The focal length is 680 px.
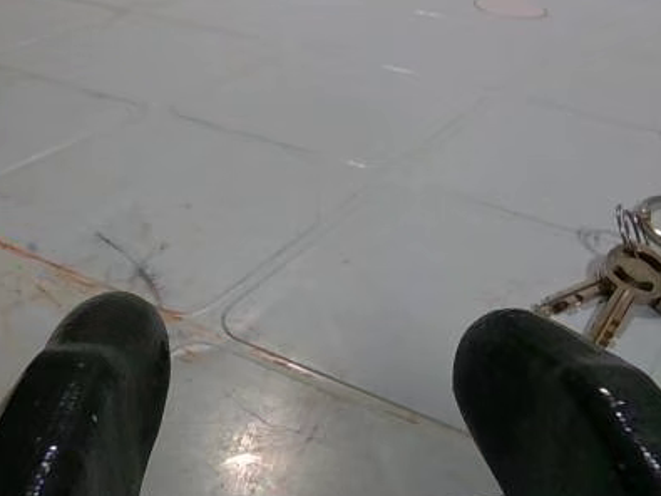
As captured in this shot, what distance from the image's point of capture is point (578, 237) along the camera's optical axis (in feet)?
0.80

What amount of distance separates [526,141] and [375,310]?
14.4 centimetres

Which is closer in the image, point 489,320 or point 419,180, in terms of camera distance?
point 489,320

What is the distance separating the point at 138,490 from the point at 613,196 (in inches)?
9.11

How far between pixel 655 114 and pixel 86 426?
1.134 ft

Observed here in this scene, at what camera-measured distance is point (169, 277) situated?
204mm

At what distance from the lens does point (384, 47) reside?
0.40m

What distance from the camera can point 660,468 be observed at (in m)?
0.07

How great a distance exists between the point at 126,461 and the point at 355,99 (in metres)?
0.27

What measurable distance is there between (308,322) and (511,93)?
0.699 ft

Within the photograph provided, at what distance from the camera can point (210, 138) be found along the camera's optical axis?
28.5 centimetres

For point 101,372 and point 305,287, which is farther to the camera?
point 305,287

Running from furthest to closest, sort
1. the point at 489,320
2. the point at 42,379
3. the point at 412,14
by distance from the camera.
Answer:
the point at 412,14, the point at 489,320, the point at 42,379

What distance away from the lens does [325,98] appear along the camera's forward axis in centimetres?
33.2

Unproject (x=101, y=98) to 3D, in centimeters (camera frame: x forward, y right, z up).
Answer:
(31.1, -10.7, 7.0)

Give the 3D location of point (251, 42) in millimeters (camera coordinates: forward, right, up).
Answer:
(391, -46, 117)

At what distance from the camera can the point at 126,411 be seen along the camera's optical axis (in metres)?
0.08

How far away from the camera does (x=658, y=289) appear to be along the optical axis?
0.715 ft

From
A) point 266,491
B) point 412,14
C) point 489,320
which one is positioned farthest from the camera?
point 412,14

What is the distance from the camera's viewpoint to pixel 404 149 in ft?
0.96

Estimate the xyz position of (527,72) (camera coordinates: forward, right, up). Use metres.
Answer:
(0.385, 0.106, 0.094)

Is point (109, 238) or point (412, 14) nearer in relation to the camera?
point (109, 238)

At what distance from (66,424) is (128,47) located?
1.113 ft
